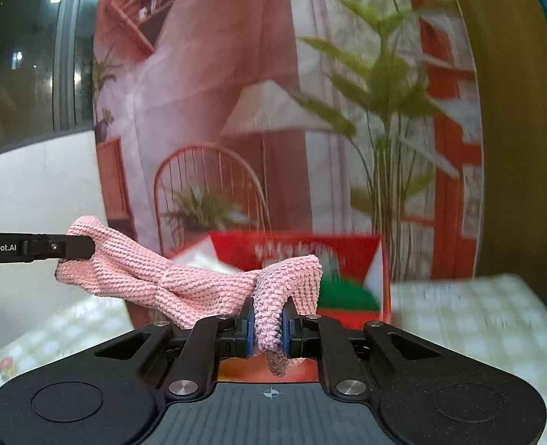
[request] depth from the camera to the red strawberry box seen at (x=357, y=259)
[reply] Roughly 43.4 cm
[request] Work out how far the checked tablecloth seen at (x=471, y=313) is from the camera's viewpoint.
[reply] Roughly 37.3 cm
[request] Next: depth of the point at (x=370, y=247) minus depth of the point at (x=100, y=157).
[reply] Roughly -53.7 cm
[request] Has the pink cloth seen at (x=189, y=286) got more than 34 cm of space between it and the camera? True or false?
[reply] False
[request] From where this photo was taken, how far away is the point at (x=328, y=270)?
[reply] Roughly 45.4 cm
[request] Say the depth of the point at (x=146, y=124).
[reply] Roughly 81.7 cm
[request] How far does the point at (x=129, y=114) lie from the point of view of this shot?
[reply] Roughly 84.0 cm
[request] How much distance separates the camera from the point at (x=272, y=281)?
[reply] Roughly 13.0 cm
